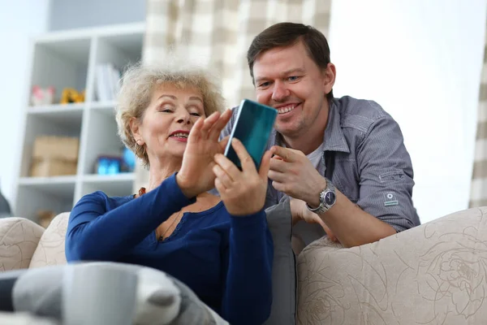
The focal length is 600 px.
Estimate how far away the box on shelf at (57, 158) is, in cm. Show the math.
Edge pixels: (31, 156), (77, 156)
Real size ≈ 28.9 cm
Size in pixels = 77 − 31 = 46 px
Depth = focal length × real size / size in pixels = 600 × 28.9 / 46 = 377.0 cm
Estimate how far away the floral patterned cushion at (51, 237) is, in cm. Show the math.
Edge pixels: (58, 214), (54, 265)
Real size ≈ 14.4 cm
Size in pixels = √((58 − 54)² + (265 − 214)²) = 51 px
Depth = focal length × real size / size in pixels = 600 × 14.4 / 51 = 169.4 cm
